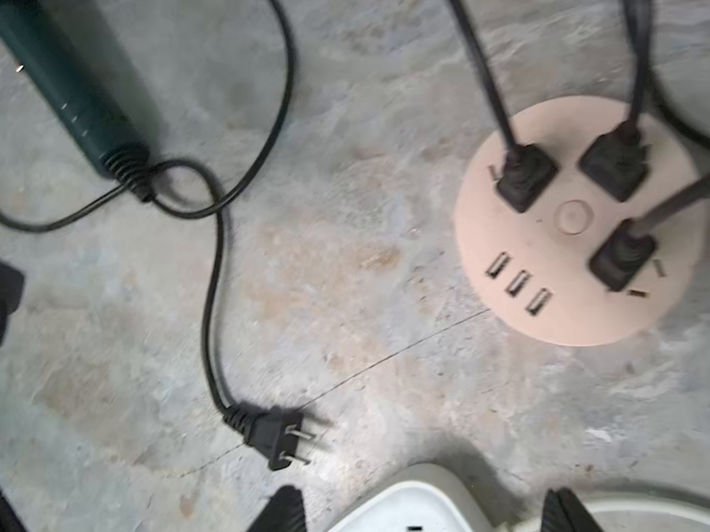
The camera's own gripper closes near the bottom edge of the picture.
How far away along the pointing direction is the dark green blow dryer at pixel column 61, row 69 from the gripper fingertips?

25.0 cm ahead.

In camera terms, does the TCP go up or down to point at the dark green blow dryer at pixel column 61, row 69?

Up, as the camera sees it.

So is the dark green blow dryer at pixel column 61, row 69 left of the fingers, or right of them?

For the dark green blow dryer at pixel column 61, row 69, it's left.

